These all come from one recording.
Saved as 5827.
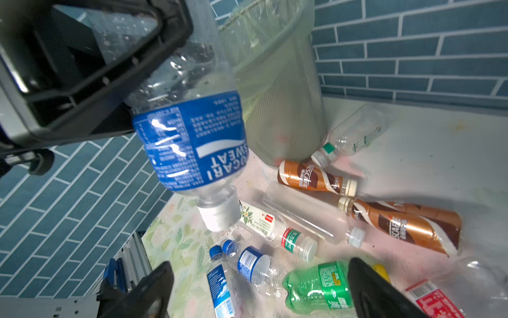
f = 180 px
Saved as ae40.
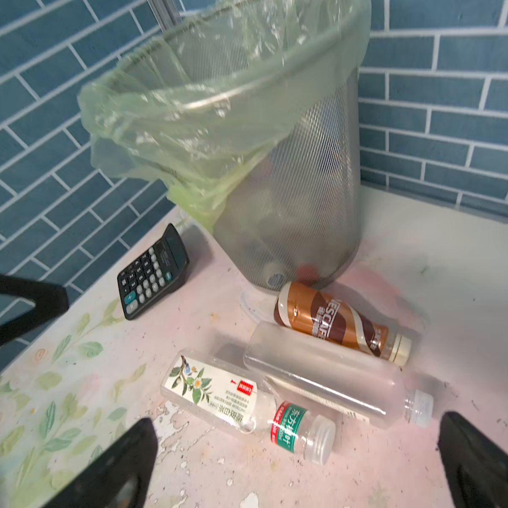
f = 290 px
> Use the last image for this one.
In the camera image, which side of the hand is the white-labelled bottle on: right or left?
Right.
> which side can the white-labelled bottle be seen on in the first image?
Right.
